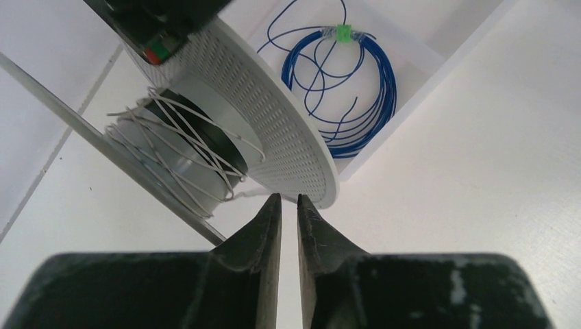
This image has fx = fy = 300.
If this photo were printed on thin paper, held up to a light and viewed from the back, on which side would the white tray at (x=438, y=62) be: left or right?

left

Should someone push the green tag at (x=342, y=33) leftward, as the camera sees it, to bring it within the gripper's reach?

yes

